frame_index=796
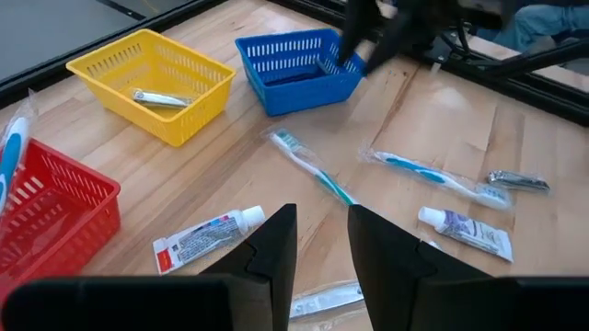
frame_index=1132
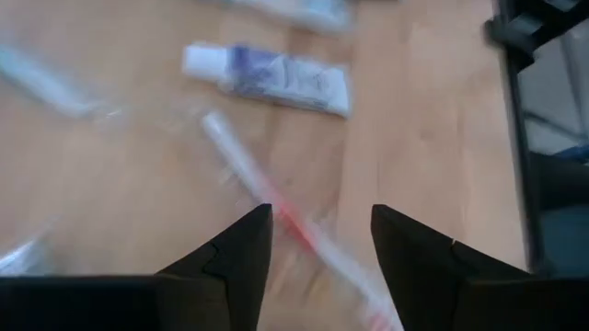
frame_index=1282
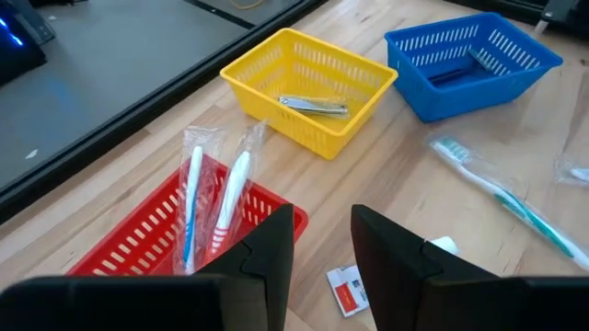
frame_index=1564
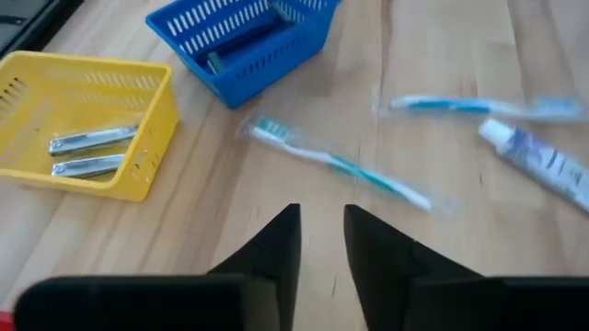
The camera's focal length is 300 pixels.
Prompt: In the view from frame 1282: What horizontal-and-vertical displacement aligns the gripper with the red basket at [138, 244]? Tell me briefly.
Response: Adjust 0.132 m to the left and 0.077 m down.

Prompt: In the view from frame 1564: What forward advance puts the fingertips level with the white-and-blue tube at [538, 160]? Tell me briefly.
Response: Approximately 0.125 m.

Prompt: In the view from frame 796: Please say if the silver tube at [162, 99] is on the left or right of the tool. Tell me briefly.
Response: The silver tube at [162, 99]? left.

